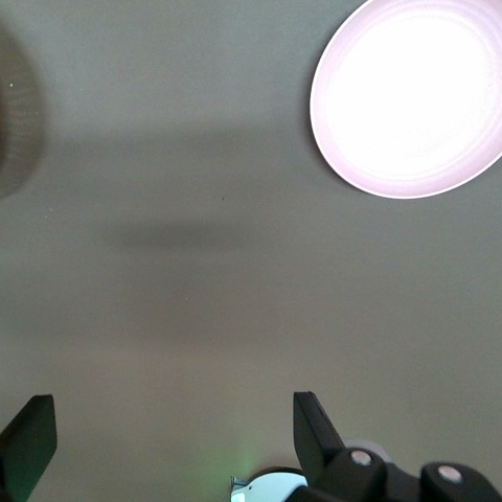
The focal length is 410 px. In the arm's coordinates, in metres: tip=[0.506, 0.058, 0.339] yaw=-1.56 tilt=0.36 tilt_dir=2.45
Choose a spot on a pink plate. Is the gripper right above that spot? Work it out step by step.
Pink plate: pixel (423, 94)
Spot straight below the gripper: (257, 195)
Gap right in the picture ≈ 0.156 m
Gap up in the picture ≈ 0.110 m
Picture right, in the arm's axes = (cos(yaw), sin(yaw)) = (cos(-1.56), sin(-1.56)) = (0.011, -1.000)
Picture up, in the arm's axes = (-sin(yaw), cos(yaw)) = (1.000, 0.011)
Move = gap right · picture right + gap up · picture up = 0.156 · (0.011, -1.000) + 0.110 · (1.000, 0.011) = (0.112, -0.155) m
Goal = tip + move = (0.506, 0.058) + (0.112, -0.155) = (0.618, -0.097) m
Distance to move = √(0.112² + (-0.155)²) = 0.191 m
Lined up (within 0.02 m)? 0.191 ≥ 0.02, so no
